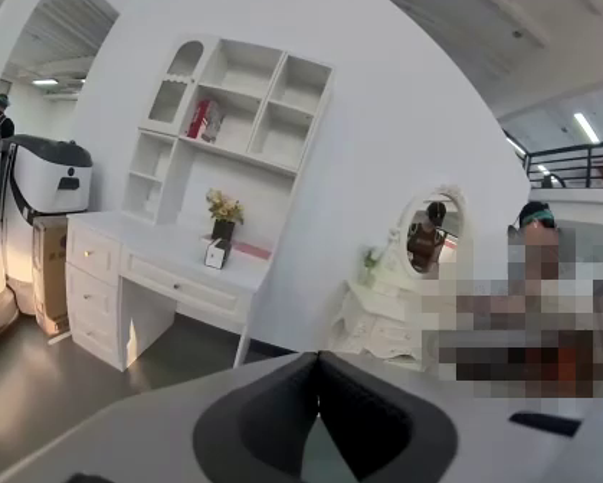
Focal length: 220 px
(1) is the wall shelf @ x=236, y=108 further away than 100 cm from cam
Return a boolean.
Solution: true
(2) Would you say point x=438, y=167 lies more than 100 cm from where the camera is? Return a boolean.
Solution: true
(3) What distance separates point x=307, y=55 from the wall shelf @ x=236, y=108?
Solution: about 61 cm
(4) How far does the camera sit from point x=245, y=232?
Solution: about 140 cm
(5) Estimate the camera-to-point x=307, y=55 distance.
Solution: about 123 cm
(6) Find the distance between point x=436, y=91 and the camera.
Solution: about 126 cm
